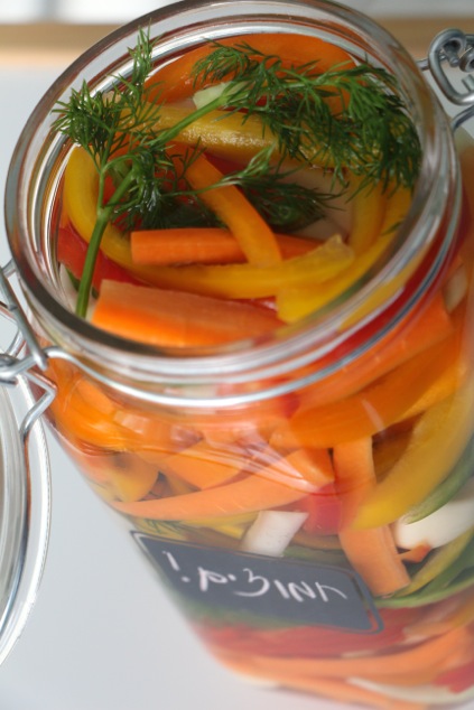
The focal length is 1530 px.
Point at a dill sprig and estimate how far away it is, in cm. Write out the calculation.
Location: (279, 112)
Edge pixels: (91, 156), (407, 119)
Apparent span = √((407 − 91)² + (156 − 119)²) = 318 px
Real span ≈ 8.0 cm
Depth = focal length × real span ÷ apparent span = 1530 × 8.0 ÷ 318 = 38.5 cm
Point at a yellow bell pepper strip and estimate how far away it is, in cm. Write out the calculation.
Location: (258, 276)
Edge pixels: (161, 285), (352, 260)
Apparent span = √((352 − 161)² + (285 − 260)²) = 193 px
Real span ≈ 4.4 cm
Depth = focal length × real span ÷ apparent span = 1530 × 4.4 ÷ 193 = 34.9 cm
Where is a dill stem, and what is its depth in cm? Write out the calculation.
Location: (98, 240)
Edge pixels: (76, 314), (131, 169)
Apparent span = √((131 − 76)² + (314 − 169)²) = 155 px
Real span ≈ 3.7 cm
Depth = focal length × real span ÷ apparent span = 1530 × 3.7 ÷ 155 = 36.5 cm
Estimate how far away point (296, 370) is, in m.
0.353
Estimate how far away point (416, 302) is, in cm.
35.9
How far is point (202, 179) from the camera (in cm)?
38.1
